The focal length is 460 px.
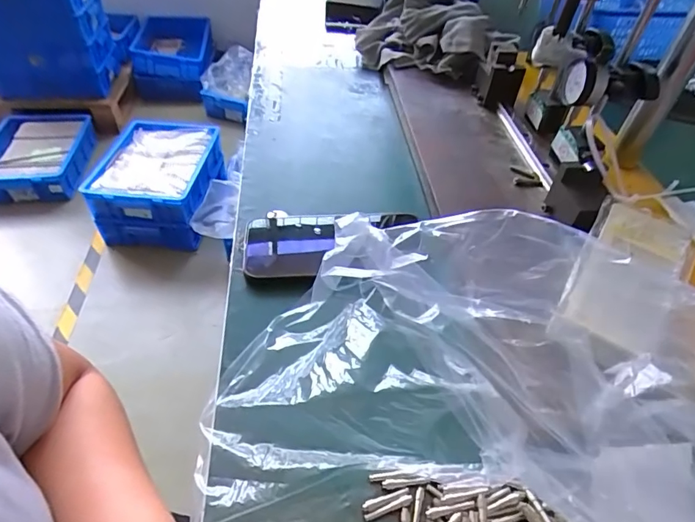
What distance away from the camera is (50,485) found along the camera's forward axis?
259mm

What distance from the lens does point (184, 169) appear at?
1490 millimetres

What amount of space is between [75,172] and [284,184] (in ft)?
5.515

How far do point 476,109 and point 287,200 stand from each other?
0.914 feet

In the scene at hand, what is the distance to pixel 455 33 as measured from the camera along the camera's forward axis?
0.606m

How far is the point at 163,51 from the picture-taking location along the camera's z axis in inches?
94.18

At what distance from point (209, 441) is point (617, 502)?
0.247 meters

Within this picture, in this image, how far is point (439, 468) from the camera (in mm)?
284

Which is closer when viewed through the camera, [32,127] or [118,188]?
[118,188]

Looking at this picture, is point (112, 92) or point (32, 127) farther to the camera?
point (112, 92)

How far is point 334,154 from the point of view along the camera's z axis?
0.533 meters

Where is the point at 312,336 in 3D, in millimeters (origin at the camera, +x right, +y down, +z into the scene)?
(-25, 54, 331)

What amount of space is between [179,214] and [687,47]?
4.101 ft

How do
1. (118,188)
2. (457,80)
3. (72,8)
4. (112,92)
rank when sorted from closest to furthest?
(457,80)
(118,188)
(72,8)
(112,92)

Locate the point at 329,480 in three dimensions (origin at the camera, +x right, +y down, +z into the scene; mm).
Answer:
(-11, 133, 281)

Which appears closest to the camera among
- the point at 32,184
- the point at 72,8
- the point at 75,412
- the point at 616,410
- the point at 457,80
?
the point at 616,410

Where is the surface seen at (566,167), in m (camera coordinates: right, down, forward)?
(0.193, -0.083, 0.409)

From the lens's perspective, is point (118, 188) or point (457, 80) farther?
point (118, 188)

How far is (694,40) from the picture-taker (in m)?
0.406

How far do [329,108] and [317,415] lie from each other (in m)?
0.438

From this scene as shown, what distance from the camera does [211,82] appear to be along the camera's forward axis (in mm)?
2177

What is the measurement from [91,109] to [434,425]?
6.966 feet

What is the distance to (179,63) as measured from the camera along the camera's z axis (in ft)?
7.487
